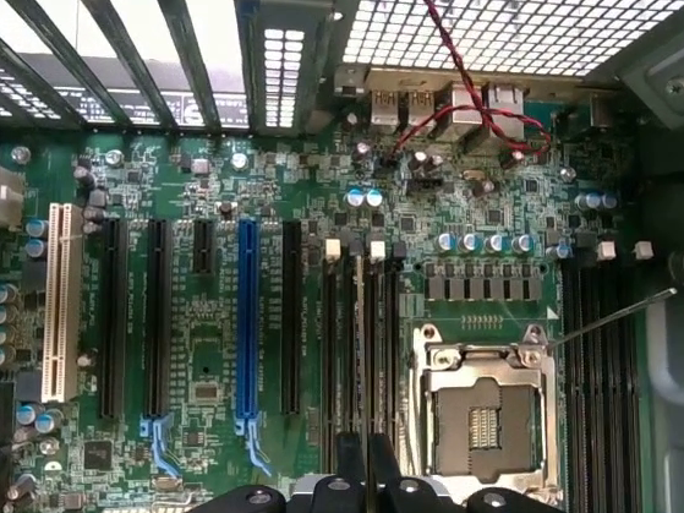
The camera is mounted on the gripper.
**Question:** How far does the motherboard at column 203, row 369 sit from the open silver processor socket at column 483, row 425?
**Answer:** ~13.9 centimetres

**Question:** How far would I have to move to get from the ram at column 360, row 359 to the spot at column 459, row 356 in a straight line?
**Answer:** ~5.0 centimetres

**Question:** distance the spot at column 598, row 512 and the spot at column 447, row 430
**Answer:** ~9.0 centimetres

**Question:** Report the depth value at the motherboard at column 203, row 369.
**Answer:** ~22.1 centimetres

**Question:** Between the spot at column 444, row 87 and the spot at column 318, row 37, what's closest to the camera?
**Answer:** the spot at column 318, row 37

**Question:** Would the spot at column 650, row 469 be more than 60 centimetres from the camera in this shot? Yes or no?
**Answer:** no

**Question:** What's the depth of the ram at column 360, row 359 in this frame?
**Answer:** ~23.0 centimetres

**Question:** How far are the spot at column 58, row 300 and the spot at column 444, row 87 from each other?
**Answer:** ~19.8 centimetres

